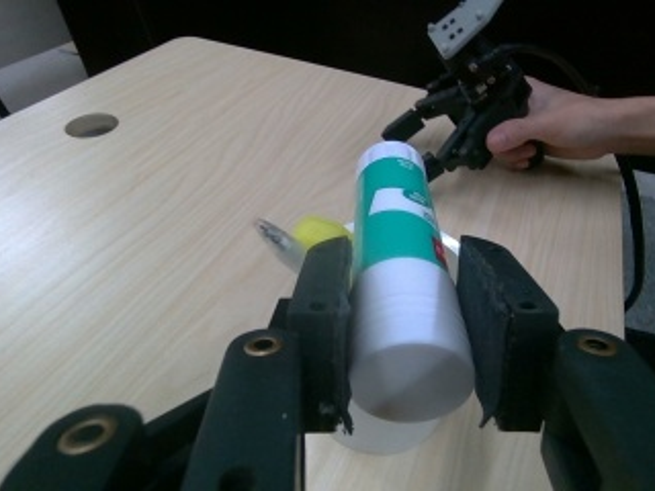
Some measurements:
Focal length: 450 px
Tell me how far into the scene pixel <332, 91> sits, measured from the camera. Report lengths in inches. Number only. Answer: 21.4
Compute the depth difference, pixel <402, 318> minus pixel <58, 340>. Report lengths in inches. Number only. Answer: -8.2
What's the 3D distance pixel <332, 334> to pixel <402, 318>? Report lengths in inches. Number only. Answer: 0.7
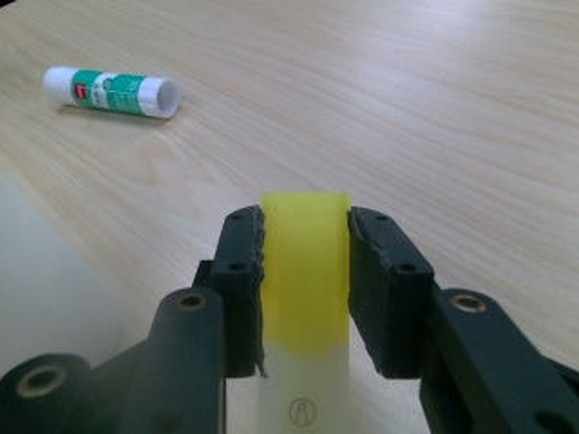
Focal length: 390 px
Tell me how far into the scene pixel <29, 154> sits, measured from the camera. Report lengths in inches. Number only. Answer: 10.0
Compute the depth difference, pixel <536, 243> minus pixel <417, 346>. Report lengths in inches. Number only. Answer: 3.8
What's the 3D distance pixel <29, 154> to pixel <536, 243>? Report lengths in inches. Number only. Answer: 11.7
